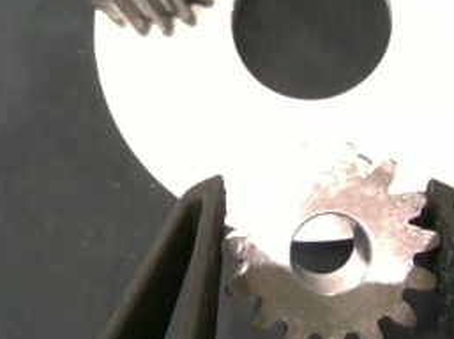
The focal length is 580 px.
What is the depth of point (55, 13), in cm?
19.5
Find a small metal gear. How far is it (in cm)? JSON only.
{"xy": [332, 304], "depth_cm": 10.9}
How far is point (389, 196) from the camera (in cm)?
11.0
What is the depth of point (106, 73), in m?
0.188
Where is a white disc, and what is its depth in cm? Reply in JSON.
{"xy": [426, 115], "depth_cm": 18.0}
